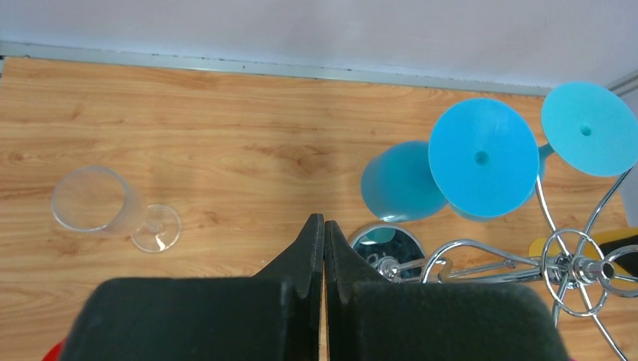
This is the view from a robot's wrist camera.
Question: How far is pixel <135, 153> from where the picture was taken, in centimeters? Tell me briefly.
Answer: The z-distance from the camera to pixel <135, 153> is 47.1 cm.

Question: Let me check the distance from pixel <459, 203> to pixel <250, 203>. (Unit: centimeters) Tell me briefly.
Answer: As the crow flies, pixel <459, 203> to pixel <250, 203> is 35.5 cm.

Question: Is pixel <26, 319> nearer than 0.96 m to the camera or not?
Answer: yes

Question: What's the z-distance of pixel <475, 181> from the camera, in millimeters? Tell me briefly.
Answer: From where the picture was taken, pixel <475, 181> is about 200 mm away.

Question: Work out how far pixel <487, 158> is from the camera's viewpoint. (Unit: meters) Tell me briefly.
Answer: Measured from the camera, pixel <487, 158> is 0.204 m away.

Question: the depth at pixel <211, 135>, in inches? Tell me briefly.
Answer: From the lens, pixel <211, 135> is about 19.8 in away.

